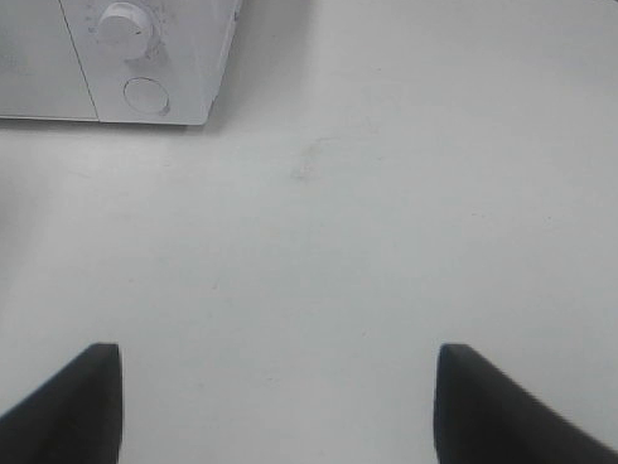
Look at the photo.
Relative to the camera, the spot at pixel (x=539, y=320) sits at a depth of 41.1 cm.
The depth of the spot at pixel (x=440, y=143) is 52.7 cm.
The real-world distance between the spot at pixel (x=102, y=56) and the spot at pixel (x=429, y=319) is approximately 30.9 cm.
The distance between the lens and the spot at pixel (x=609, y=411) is 37.0 cm.
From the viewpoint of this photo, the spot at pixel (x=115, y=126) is 54.6 cm away.
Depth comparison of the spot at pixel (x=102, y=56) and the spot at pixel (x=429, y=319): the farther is the spot at pixel (x=102, y=56).
